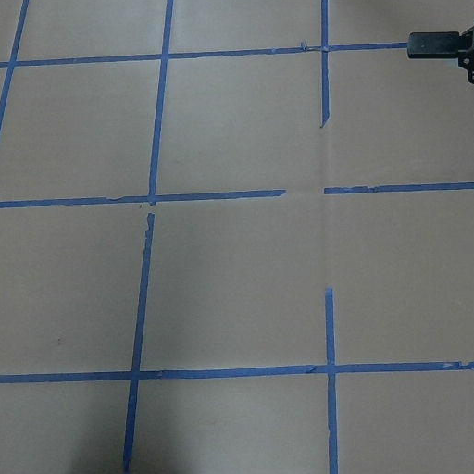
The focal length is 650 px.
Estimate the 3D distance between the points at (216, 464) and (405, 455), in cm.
21.9
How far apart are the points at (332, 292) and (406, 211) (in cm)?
14.8
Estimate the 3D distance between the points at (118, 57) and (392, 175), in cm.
46.2
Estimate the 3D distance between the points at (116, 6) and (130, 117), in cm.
21.8
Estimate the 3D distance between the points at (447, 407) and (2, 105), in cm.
76.7
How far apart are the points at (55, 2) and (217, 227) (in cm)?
49.2
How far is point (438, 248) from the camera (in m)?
0.840
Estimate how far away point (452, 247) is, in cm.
83.9
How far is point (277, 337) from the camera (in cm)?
80.4
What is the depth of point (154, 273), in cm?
84.9
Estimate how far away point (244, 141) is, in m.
0.920
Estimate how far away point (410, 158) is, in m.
0.900
